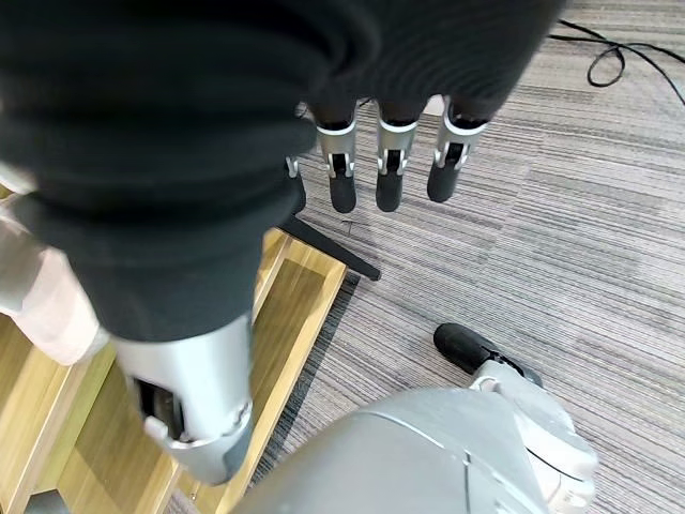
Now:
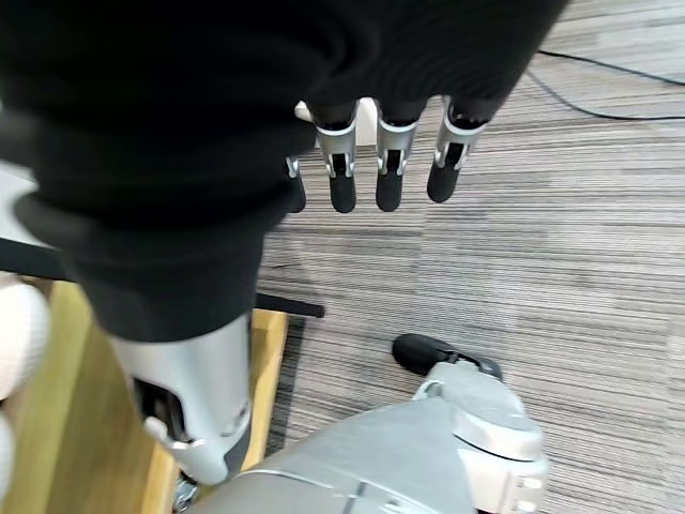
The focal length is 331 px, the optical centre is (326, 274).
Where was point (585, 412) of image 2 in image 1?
[617, 453]
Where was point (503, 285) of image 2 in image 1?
[573, 303]
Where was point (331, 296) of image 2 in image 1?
[390, 263]
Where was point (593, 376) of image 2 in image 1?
[638, 420]
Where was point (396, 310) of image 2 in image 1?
[451, 295]
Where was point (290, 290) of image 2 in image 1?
[352, 247]
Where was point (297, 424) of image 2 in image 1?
[327, 369]
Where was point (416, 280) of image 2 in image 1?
[481, 272]
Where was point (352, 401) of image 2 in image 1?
[383, 365]
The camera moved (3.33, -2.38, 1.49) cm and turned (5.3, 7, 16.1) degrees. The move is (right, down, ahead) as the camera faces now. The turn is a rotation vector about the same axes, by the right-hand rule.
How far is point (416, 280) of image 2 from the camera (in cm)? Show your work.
Same point in image 1: (481, 272)
Lens distortion: small
Without the rotation = (481, 272) rotated by (-5.3, -7, -16.1) degrees = (432, 266)
Parallax in x = 432 − 416 = 16 px
Pixels from centre = 432 − 326 = 106 px
Depth = (focal length × move right − pixels from centre × move ahead) ÷ parallax = (331 × 3.33 − 106 × 1.49) ÷ 16 = (1102.23 − 157.94) ÷ 16 = 944.29 ÷ 16 = 59.0 cm
